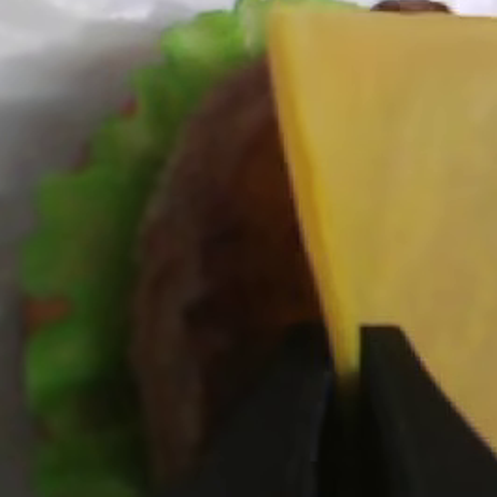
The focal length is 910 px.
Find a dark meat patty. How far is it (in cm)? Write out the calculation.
Location: (225, 283)
Edges: (137, 286), (306, 256)
Size in pixels = √((306 - 137)² + (286 - 256)²) = 172 px
Real size ≈ 2.3 cm
Distance from the camera = focal length × real size / size in pixels = 910 × 2.3 / 172 = 12.2 cm
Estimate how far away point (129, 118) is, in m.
0.132
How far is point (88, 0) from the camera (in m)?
0.151
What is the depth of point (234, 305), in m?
0.119
